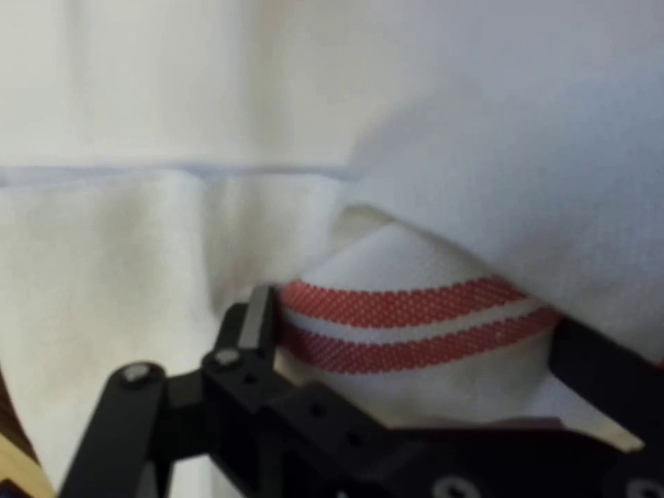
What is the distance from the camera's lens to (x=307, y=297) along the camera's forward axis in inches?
5.67

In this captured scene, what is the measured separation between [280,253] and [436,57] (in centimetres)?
7.0

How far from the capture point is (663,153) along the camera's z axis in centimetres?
12.0

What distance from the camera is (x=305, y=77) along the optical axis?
0.136m

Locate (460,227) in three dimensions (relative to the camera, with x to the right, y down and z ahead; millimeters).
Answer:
(32, -5, 128)

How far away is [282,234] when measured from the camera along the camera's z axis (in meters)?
0.154

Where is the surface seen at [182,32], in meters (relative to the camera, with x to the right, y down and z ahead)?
(-0.039, -0.057, 0.133)

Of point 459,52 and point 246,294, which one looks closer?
point 459,52

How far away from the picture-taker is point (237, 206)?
0.502 ft

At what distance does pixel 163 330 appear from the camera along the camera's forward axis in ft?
0.528

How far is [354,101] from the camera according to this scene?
138 millimetres

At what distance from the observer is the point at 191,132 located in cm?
14.5

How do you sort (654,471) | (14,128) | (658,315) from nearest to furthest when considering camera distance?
(654,471) → (658,315) → (14,128)

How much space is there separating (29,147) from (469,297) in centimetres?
13.8

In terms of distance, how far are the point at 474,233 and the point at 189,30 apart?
0.090 meters

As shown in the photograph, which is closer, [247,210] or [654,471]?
[654,471]

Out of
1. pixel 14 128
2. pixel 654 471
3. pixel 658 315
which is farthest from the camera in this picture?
pixel 14 128

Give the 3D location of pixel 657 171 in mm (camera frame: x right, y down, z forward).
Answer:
(75, -18, 120)

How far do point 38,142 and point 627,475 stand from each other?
6.59 inches

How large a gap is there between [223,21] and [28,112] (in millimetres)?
67

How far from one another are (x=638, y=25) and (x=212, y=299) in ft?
0.438

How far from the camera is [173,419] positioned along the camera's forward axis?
0.106 meters
